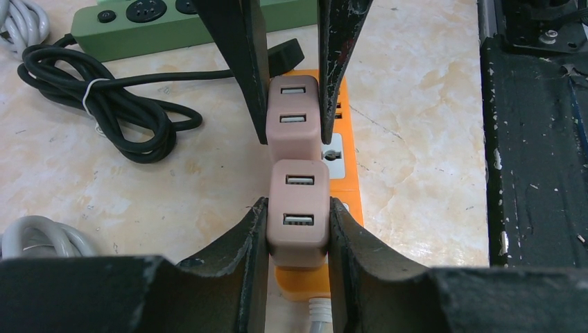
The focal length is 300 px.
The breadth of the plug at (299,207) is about 2.5 centimeters.
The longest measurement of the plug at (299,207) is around 4.6 centimeters.
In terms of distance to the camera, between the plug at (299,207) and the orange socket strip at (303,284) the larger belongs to the orange socket strip.
